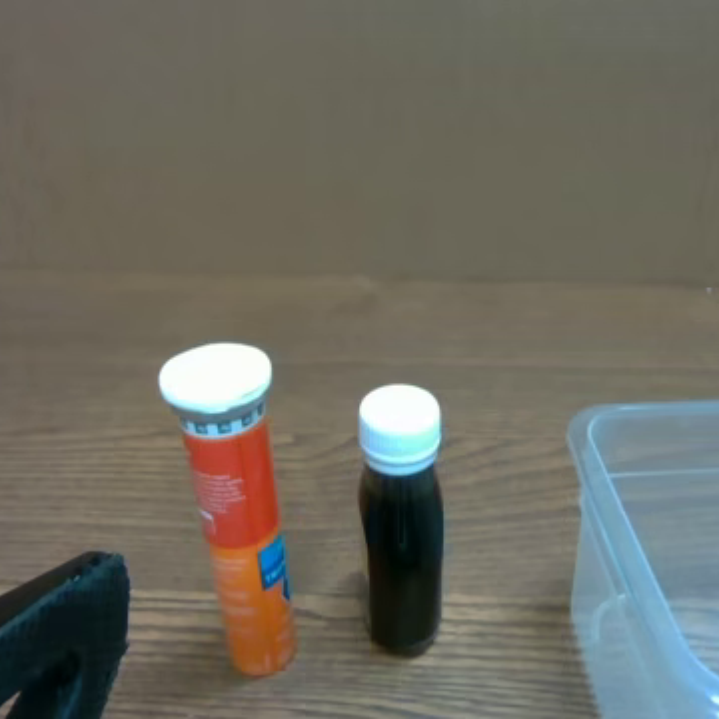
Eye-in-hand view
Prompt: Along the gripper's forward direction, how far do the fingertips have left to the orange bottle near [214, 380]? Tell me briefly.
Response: 0.105 m or so.

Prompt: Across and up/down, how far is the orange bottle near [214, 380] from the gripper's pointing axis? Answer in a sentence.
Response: It's 0.067 m to the left and 0.021 m down in the gripper's frame.

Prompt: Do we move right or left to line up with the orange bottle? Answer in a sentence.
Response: I'm going with left.

